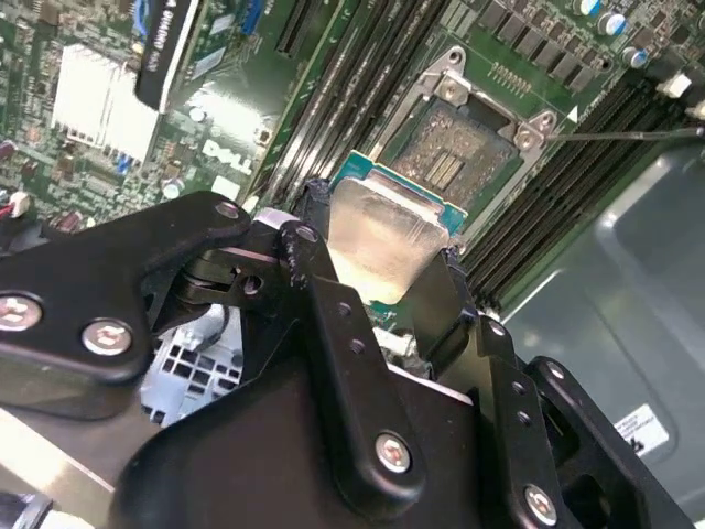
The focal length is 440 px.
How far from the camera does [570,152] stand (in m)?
0.22

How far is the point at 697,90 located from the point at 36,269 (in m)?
0.24

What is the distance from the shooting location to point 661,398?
173 mm

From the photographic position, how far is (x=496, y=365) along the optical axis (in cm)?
9.9

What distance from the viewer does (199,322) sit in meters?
0.31

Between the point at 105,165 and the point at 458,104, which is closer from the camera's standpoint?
the point at 458,104

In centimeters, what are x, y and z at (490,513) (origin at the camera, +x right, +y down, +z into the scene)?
(2.1, 3.8, 6.6)

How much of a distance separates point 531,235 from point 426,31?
0.12 m

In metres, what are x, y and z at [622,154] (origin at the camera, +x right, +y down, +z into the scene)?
(0.138, -0.055, 0.220)

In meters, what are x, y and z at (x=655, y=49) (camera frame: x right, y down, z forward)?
(0.136, -0.095, 0.192)

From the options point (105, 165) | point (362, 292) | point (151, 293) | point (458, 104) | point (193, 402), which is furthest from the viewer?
point (193, 402)

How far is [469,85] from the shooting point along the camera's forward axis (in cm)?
19.9

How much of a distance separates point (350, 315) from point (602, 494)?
6.3 cm

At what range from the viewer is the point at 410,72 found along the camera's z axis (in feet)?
0.65

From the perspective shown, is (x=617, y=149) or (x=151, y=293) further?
(x=617, y=149)

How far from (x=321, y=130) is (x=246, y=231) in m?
0.12

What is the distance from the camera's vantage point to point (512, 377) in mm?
96

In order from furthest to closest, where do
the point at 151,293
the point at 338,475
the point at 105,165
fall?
the point at 105,165 > the point at 151,293 > the point at 338,475

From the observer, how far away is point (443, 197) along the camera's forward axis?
0.23m

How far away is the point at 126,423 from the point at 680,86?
23.4 cm

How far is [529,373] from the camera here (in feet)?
0.36

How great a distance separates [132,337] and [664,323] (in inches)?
8.16

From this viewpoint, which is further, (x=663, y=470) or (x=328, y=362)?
(x=663, y=470)
